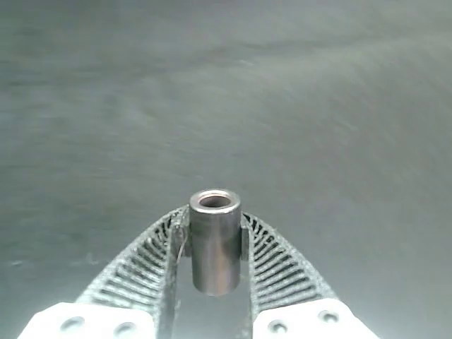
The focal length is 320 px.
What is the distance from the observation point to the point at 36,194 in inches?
7.33

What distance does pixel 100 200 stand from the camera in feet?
0.637

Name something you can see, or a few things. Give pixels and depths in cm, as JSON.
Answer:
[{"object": "sleeve", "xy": [215, 247], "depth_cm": 11.8}]

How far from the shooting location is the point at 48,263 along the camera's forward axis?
0.578ft

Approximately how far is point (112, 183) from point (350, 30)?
263 mm

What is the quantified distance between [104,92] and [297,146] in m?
0.145

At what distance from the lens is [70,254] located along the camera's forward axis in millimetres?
180

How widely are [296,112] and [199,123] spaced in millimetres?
82

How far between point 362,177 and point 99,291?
0.724ft

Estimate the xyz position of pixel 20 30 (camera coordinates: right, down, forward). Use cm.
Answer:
(-13.9, -9.2, 21.8)

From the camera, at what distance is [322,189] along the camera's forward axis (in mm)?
239

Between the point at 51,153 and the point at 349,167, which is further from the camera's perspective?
the point at 349,167

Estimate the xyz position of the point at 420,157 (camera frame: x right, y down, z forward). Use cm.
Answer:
(17.0, -0.7, 27.7)

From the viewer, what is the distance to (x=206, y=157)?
8.75 inches

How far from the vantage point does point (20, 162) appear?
0.189 meters

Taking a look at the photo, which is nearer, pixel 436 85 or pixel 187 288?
pixel 187 288

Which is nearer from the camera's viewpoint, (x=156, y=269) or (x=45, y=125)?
(x=156, y=269)

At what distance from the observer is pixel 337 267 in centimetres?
22.3
